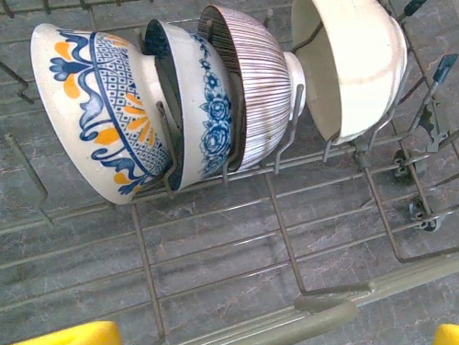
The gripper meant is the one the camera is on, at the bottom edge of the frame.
Operator: How far across, left or right, is the dish rack at (255, 342) from the jaws?
Robot: Left by 0.6 centimetres
